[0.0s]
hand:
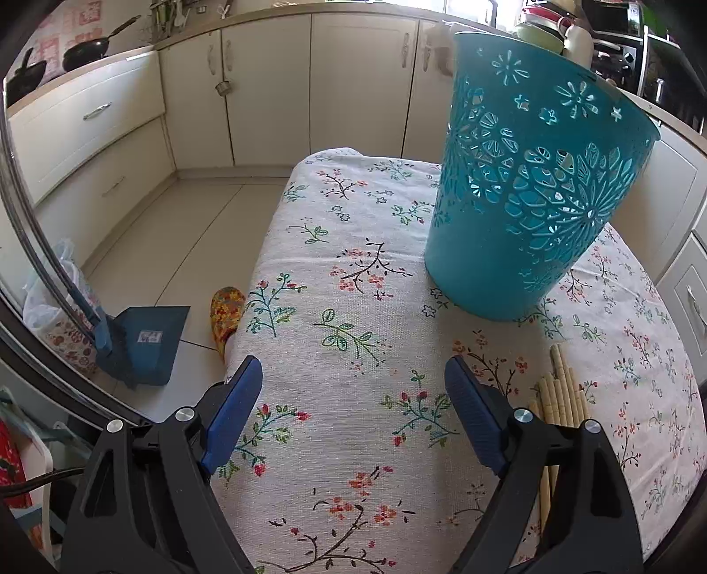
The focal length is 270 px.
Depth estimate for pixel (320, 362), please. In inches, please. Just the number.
5.4

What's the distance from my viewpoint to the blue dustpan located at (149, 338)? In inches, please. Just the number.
21.7

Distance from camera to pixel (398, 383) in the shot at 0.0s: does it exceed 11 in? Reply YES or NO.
NO

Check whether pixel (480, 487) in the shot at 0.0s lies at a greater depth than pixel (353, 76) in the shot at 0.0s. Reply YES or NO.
NO

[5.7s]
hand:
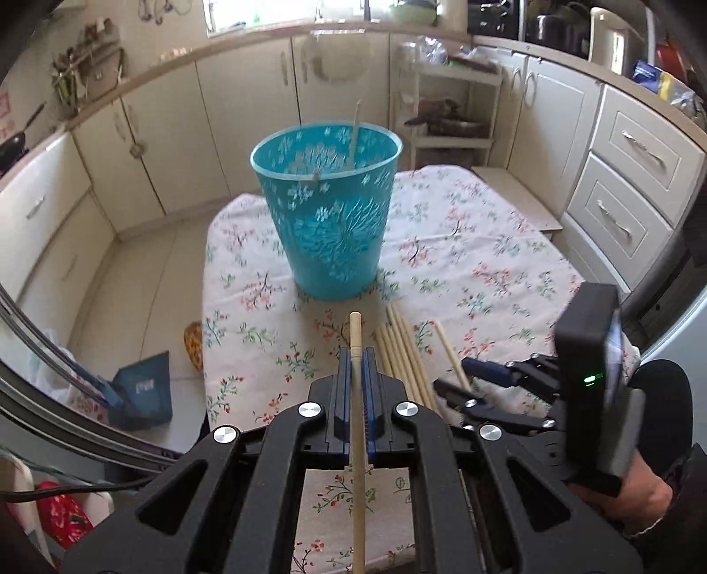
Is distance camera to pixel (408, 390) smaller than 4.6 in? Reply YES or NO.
NO

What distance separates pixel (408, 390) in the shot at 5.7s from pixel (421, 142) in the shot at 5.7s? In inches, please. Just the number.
34.6

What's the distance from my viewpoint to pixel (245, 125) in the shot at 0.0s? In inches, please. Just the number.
36.2

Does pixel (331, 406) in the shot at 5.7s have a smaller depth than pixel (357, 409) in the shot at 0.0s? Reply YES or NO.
YES

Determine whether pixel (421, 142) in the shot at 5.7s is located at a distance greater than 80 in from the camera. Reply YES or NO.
NO

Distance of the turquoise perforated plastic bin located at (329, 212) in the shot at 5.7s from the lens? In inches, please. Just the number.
7.6

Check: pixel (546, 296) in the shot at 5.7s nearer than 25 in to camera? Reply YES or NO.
YES

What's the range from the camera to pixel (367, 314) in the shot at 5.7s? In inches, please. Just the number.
11.2

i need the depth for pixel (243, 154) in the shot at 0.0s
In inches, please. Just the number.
40.4

